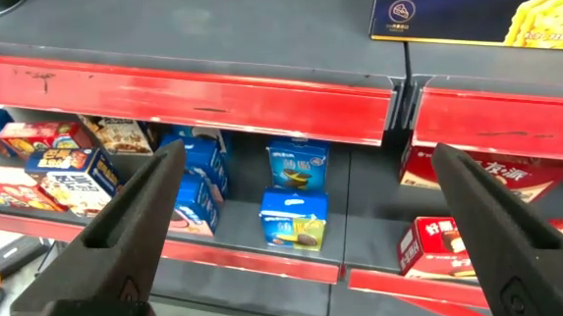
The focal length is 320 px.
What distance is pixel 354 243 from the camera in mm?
566

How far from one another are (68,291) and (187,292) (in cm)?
80.7

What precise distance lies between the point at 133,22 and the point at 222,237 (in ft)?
1.32

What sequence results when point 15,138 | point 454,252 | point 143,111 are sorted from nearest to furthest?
point 143,111
point 454,252
point 15,138

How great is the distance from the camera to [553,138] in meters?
0.21

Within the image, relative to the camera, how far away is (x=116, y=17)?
0.27m

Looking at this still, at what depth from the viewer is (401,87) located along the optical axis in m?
0.21

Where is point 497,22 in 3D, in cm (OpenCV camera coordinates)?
(14.2, -8.9, 20.8)

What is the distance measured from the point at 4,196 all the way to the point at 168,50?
21.84 inches

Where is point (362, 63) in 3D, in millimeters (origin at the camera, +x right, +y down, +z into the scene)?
(55, -65, 221)

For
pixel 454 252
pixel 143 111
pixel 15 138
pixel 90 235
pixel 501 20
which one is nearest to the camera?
pixel 90 235

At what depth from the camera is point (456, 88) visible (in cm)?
20.6

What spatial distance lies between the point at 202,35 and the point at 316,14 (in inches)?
3.61

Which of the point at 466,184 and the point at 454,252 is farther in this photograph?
the point at 454,252

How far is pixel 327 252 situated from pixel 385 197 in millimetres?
157

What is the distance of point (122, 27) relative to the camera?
259 millimetres

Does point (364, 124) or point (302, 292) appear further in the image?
point (302, 292)

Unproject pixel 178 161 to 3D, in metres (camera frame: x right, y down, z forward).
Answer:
(-0.037, 0.001, 0.116)

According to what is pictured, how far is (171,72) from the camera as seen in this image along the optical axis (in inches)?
9.16

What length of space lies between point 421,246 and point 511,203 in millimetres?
422

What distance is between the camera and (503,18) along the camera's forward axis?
0.675 ft

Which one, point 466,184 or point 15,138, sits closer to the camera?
point 466,184

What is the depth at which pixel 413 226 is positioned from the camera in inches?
19.47
